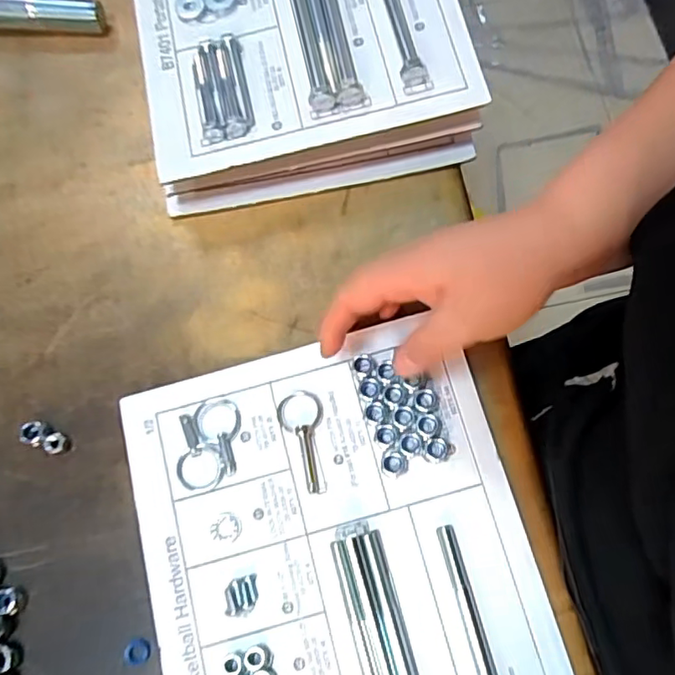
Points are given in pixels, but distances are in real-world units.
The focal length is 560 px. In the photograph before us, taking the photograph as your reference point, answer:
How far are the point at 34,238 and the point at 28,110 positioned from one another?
0.12 meters

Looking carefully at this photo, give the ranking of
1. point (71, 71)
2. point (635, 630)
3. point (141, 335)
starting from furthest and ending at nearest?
1. point (71, 71)
2. point (141, 335)
3. point (635, 630)

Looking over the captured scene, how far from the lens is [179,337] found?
15.98 inches

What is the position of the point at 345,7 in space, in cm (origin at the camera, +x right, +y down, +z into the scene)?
(1.0, -22.7, 45.2)

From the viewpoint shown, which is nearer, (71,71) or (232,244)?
(232,244)

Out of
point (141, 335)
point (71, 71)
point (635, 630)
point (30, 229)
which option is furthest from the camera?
point (71, 71)

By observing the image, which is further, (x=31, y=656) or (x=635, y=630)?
(x=31, y=656)

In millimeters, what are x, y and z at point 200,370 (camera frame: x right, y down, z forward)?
(-90, 27, 393)

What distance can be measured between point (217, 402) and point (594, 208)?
0.813ft

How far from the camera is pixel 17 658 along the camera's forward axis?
330mm

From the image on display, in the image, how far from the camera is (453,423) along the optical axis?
1.143 feet

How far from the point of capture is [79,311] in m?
0.43

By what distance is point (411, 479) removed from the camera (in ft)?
1.11

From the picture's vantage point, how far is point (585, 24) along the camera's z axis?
1.48 metres

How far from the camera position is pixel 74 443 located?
1.254 feet

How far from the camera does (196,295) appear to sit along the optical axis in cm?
41.8

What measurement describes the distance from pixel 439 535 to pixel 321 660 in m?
0.10

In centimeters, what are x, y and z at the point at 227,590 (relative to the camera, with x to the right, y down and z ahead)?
(-6.5, 15.3, 32.3)

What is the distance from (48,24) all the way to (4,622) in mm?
453

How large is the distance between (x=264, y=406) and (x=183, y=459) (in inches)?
2.37

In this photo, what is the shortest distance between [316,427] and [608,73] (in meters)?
1.43

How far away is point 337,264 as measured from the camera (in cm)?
41.4
